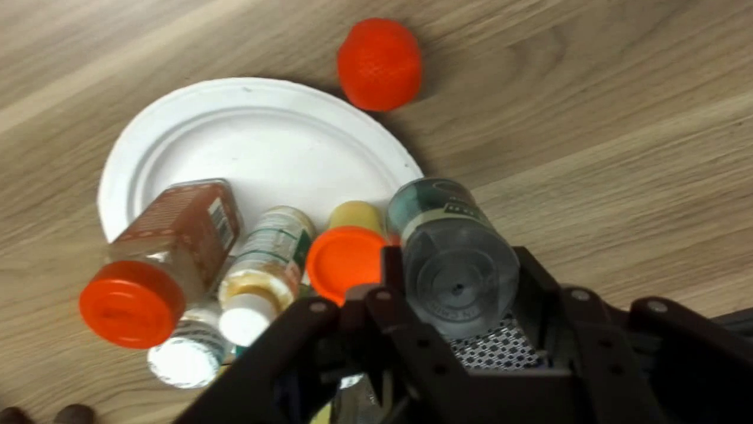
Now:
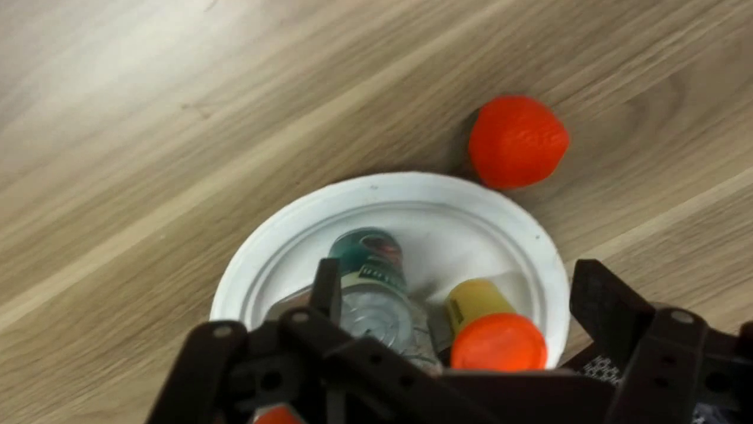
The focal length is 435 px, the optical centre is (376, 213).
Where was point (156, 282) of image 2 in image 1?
[57, 156]
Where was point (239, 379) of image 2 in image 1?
on the gripper
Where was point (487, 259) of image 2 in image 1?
[363, 181]
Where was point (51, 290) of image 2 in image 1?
out of view
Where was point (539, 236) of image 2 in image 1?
[407, 165]
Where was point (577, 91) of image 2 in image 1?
[461, 26]
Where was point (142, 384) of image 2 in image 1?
[48, 250]
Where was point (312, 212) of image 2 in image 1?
[189, 106]
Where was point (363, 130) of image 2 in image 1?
[250, 34]
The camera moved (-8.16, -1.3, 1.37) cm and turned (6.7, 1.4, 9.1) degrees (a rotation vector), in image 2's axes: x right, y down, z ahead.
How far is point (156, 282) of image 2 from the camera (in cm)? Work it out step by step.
Same point in image 1: (57, 156)
Lens distortion: small
With the camera's turn undone = (57, 156) rotated by (-6.7, -1.4, -9.1) degrees = (40, 259)
Parallax in x = 40 − 156 = -116 px
Pixels from centre = 40 − 376 = -336 px
Depth = (focal length × move right − pixels from centre × move ahead) / parallax = (435 × (-8.16) − (-336) × 1.37) / (-116) = (-3549.6 − (-460.32)) / (-116) = -3089.28 / (-116) = 26.6 cm
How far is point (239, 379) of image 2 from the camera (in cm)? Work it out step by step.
Same point in image 1: it moves with the camera, so can't triangulate
Depth by eye ≈ 10.3 cm
